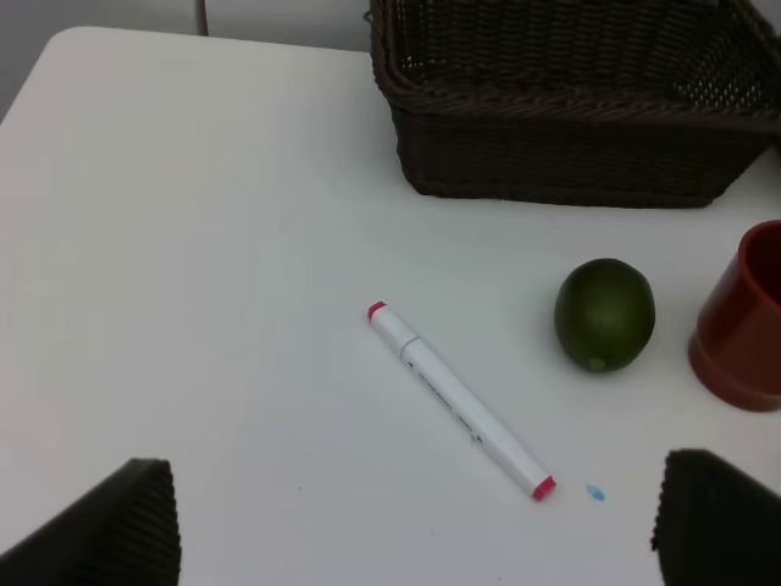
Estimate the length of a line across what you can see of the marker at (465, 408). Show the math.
Actual size ≈ 16.0 cm
Endpoints: (370, 306), (547, 495)
Apparent size = √((547 - 370)² + (495 - 306)²) = 259 px
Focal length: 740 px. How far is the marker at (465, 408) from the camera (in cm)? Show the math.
Distance from the camera = focal length · actual size / apparent size = 740 · 16.0 / 259 = 45.7 cm
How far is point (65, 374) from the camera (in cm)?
43.6
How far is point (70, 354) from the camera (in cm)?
44.4
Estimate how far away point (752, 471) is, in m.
0.449
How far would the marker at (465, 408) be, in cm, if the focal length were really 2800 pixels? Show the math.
Distance from the camera = focal length · actual size / apparent size = 2800 · 16.0 / 259 = 173.0 cm
